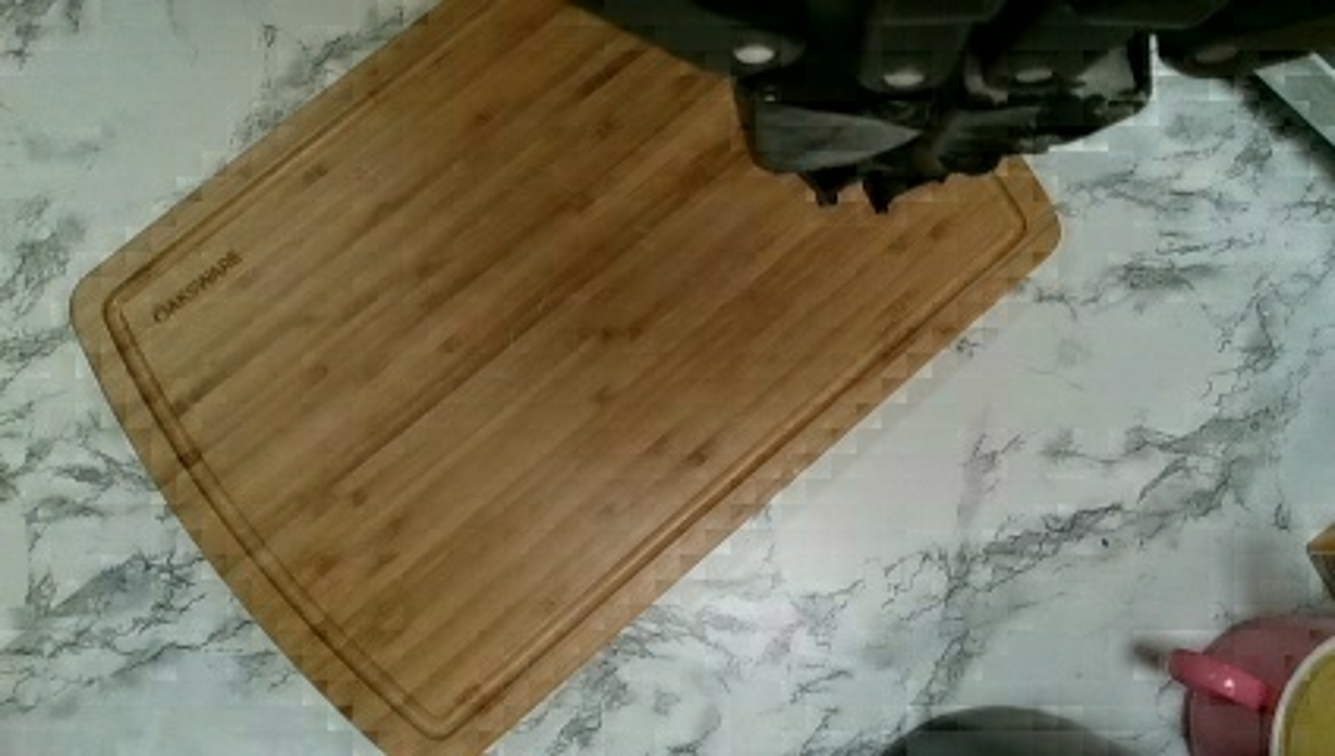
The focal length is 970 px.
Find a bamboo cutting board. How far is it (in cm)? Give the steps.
Pixel: (536, 363)
Opposite edges: (355, 70), (744, 512)
Size in the image = sqrt((744 - 355)^2 + (512 - 70)^2) = 589 px
Physical size ≈ 29.1 cm
Distance from the camera = focal length * physical size / size in the image = 970 * 29.1 / 589 = 47.9 cm
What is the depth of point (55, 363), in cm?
46.5
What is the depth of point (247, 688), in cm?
43.8
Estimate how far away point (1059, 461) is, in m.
0.47
